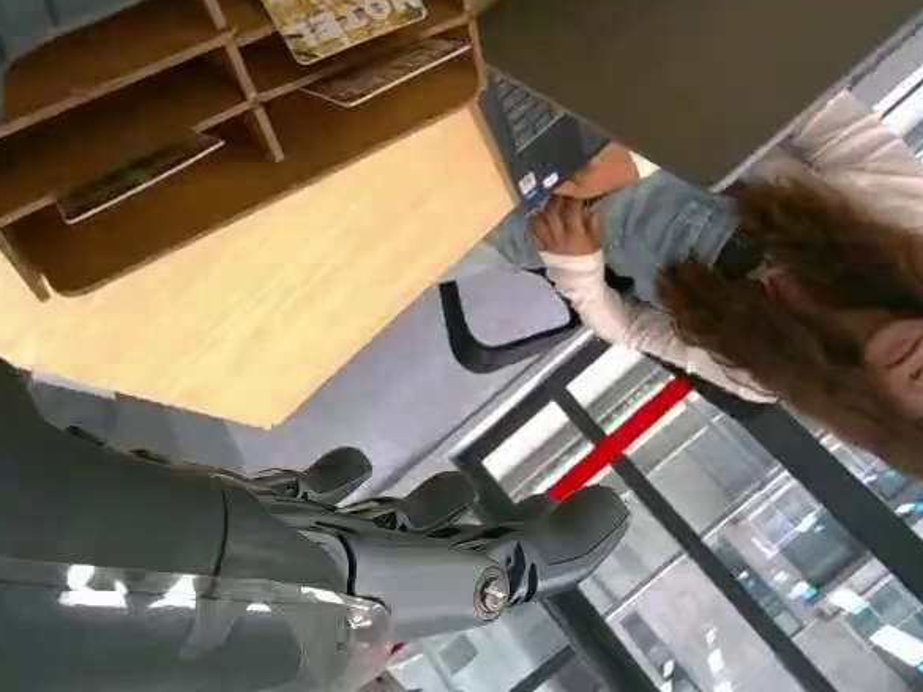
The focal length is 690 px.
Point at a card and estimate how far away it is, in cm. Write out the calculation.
Pixel: (349, 89)
Edge pixels: (323, 98), (467, 41)
Size in pixels = sqrt((467 - 323)^2 + (98 - 41)^2) = 155 px
True size ≈ 5.9 cm
Depth = focal length * true size / size in pixels = 690 * 5.9 / 155 = 26.3 cm
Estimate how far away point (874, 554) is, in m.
2.97
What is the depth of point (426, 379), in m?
2.97
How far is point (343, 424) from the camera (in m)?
2.80
